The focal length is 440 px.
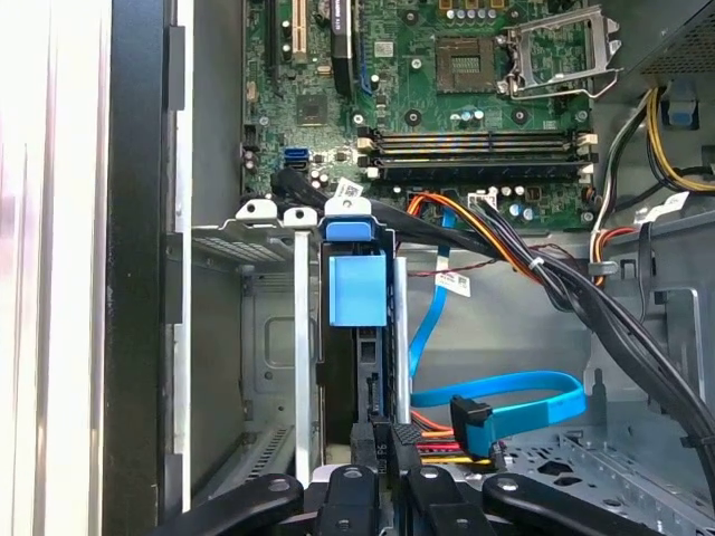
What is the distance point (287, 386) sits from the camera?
12.34 inches

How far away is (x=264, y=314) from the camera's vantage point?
1.041 feet

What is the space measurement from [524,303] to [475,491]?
234 mm

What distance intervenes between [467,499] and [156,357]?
105mm

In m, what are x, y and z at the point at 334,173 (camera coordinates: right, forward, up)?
(-0.015, 0.308, 0.070)

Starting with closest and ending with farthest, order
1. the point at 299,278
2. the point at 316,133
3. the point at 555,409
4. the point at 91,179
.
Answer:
the point at 555,409
the point at 299,278
the point at 316,133
the point at 91,179

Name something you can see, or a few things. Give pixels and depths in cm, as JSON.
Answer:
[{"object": "motherboard", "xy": [447, 101], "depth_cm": 31.2}, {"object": "blue latch", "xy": [358, 288], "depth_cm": 16.3}, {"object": "drive cage", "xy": [263, 336], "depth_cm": 31.6}]

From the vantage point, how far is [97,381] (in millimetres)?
320

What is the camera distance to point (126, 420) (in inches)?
5.70

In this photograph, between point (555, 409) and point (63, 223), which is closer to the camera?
point (555, 409)

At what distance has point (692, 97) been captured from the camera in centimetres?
31.4

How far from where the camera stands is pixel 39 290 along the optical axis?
325 millimetres

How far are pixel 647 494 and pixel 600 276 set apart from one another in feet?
0.411

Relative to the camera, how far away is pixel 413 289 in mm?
314

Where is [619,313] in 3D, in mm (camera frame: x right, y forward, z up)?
(135, 224, -20)

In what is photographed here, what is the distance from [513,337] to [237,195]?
0.711 feet

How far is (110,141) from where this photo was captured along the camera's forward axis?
0.497 ft

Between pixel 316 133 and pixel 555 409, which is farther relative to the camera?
pixel 316 133
